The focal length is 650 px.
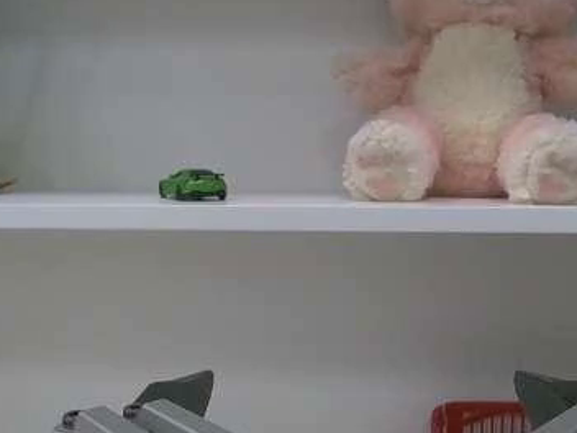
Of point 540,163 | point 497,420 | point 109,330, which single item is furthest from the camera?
point 109,330

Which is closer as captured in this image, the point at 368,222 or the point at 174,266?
the point at 368,222

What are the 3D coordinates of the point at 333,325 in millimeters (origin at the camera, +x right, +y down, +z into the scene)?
(50, 121, 707)

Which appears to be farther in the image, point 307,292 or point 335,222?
point 307,292

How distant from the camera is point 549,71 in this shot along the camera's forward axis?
54.1 centimetres

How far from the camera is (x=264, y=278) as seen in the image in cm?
71.2

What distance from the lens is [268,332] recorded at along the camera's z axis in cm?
71.8

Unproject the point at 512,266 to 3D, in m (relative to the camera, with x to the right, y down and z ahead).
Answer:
(0.240, 0.054, 0.676)

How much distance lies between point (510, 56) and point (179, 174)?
296 mm

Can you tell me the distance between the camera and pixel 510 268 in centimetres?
67.6

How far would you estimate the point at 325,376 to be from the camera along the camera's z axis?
2.342ft

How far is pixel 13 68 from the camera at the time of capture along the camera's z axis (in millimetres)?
725

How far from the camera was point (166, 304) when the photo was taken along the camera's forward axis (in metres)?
0.73

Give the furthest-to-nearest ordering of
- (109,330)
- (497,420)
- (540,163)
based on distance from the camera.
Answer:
1. (109,330)
2. (497,420)
3. (540,163)

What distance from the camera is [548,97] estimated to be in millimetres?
550

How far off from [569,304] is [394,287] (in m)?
0.19

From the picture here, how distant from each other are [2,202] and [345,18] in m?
0.38

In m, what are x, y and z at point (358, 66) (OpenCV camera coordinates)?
(0.063, -0.134, 0.577)

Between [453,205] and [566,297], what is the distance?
296mm

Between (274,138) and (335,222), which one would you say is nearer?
(335,222)

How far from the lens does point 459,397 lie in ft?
2.28

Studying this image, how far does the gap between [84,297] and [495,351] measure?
1.519ft

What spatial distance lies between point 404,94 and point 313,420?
378 mm
